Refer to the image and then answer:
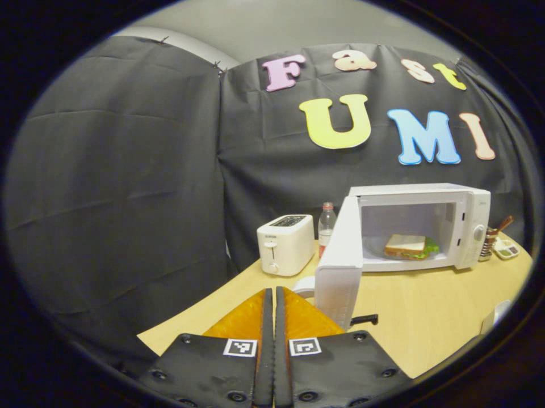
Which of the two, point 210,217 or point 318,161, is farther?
point 210,217

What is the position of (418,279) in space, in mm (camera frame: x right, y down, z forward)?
(401, 234, 336)

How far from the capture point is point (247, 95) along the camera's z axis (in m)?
0.929

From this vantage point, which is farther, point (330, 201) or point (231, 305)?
point (330, 201)

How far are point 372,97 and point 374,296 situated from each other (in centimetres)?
92.3

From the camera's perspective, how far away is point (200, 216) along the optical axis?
840 millimetres

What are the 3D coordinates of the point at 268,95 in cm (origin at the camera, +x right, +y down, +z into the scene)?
(-2.5, -71.3, 87.5)

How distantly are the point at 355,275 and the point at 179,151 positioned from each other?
34.99 inches

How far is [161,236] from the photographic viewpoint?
646mm

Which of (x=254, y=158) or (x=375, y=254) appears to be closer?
(x=375, y=254)

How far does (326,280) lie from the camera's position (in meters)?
0.112

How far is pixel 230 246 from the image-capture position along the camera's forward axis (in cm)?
103.9

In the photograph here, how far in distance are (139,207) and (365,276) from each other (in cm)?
83.5

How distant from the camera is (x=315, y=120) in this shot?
0.757m

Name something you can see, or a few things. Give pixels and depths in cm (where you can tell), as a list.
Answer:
- sandwich (409, 247): 39.8 cm
- clear bottle (327, 223)
- white toaster (285, 244): 49.6 cm
- bench (437, 317)

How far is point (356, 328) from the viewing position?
247 millimetres

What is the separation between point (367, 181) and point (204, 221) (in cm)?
79.7

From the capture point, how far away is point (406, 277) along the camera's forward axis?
0.368 m
